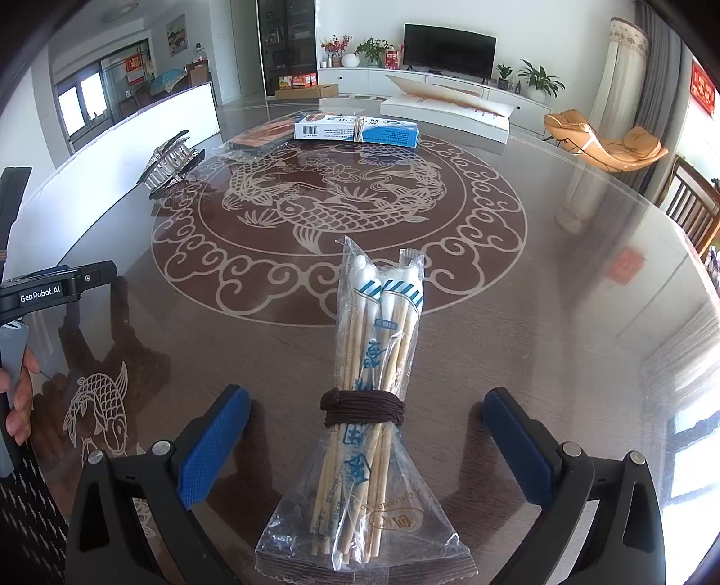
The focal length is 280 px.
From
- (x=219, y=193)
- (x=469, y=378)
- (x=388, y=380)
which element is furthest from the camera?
(x=219, y=193)

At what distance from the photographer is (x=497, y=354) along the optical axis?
4.91 inches

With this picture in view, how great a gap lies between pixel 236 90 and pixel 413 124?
499.4cm

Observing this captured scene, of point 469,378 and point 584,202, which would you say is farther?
point 584,202

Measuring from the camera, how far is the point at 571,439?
0.312ft

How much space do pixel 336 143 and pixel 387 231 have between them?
0.178m

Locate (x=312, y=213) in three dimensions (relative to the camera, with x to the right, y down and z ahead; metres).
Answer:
(-0.039, -0.069, 0.191)

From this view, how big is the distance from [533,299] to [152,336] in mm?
230

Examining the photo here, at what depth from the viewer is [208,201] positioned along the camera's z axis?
0.211 m

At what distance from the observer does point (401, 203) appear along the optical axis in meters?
0.198

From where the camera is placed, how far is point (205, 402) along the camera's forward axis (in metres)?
0.109

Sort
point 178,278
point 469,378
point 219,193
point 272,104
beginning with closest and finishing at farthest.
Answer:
point 469,378 → point 178,278 → point 219,193 → point 272,104

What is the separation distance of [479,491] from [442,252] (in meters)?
0.135

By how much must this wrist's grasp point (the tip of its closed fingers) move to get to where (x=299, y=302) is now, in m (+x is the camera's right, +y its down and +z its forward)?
(-0.035, -0.039, 0.014)

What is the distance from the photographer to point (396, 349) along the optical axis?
0.305 feet

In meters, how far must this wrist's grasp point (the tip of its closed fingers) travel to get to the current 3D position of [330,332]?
0.030

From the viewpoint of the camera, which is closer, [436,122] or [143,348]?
[143,348]

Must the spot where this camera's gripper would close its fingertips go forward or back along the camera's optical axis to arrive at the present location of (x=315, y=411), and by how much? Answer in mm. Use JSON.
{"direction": "back", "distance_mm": 19}

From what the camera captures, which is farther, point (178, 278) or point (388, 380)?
point (178, 278)

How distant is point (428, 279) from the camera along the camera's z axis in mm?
153

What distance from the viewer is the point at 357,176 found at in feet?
0.737

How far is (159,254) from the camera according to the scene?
171 mm

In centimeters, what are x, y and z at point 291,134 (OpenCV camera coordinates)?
(-8.9, -21.0, 28.0)

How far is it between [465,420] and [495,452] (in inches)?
0.80

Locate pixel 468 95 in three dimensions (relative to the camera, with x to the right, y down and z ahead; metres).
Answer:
(0.167, -0.344, 0.325)

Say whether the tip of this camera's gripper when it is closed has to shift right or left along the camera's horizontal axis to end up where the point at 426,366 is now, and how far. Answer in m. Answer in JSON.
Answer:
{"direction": "right", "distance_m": 0.027}

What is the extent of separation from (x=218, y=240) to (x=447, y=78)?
2862mm
